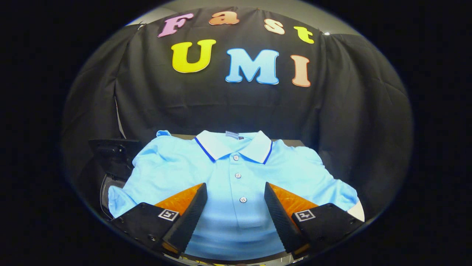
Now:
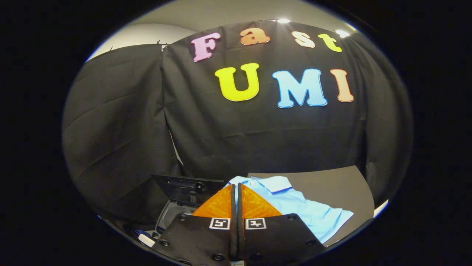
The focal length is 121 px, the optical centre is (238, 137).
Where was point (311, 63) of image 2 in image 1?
[272, 46]
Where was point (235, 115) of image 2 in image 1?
[180, 87]
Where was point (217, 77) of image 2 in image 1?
[172, 50]
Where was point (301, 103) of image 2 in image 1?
[250, 79]
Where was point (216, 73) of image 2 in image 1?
[172, 46]
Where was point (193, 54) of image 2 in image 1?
[160, 31]
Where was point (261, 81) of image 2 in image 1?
[213, 56]
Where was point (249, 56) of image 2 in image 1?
[211, 34]
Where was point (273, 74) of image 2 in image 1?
[228, 51]
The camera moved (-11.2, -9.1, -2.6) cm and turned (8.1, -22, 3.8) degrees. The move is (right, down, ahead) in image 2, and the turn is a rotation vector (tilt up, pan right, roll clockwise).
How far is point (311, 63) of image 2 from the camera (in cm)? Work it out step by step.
Match in image 1: (272, 46)
Lens distortion: too large to triangulate
Depth ≈ 61.5 cm
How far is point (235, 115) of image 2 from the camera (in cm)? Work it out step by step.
Match in image 1: (180, 87)
Lens distortion: too large to triangulate
Depth ≈ 94.4 cm
